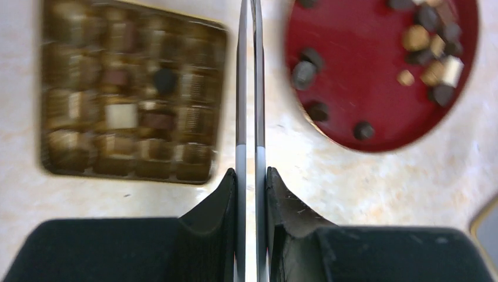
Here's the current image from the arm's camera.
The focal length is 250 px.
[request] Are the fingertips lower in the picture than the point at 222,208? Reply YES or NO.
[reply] NO
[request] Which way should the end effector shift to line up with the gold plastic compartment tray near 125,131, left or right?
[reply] left
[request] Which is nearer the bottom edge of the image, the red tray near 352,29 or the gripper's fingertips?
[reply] the gripper's fingertips
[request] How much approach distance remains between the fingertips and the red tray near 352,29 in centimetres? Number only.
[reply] 26.1
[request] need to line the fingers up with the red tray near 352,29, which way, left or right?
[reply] right
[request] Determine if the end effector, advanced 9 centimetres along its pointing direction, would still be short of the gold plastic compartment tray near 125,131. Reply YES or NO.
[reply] YES
